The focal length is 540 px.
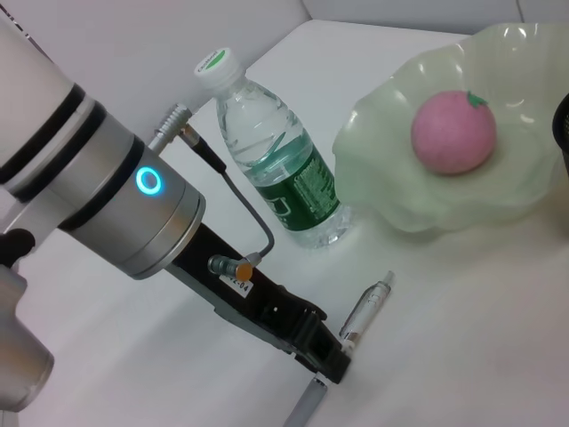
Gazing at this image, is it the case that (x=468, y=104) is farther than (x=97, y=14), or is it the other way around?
(x=97, y=14)

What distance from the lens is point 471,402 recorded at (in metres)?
0.307

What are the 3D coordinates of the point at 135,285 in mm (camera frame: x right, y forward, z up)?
(-164, 572, -74)

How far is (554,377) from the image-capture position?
0.293 m

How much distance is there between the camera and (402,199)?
0.438m

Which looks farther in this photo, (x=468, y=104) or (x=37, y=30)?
(x=37, y=30)

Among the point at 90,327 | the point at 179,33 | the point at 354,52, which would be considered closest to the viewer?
the point at 90,327

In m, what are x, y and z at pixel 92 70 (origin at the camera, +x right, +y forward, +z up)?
(-0.281, 0.774, 0.206)

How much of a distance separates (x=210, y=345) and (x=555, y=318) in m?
0.261

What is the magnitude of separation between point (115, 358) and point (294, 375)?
20.3 cm

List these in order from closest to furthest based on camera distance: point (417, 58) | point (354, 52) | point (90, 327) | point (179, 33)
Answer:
point (417, 58)
point (90, 327)
point (354, 52)
point (179, 33)

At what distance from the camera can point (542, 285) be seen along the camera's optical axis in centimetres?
33.4

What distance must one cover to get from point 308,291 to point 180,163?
36.3 cm

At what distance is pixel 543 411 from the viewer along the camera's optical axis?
28.4cm

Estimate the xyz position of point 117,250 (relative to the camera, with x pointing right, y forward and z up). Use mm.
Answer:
(-81, 254, -17)

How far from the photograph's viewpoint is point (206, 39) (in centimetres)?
82.1

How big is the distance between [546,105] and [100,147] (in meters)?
0.348

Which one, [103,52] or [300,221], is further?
[103,52]

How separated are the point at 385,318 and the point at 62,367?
0.337 m

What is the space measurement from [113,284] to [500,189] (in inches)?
16.22

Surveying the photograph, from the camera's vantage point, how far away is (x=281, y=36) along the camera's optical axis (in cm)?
86.9

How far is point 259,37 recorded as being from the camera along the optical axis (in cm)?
85.4

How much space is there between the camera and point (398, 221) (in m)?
0.363
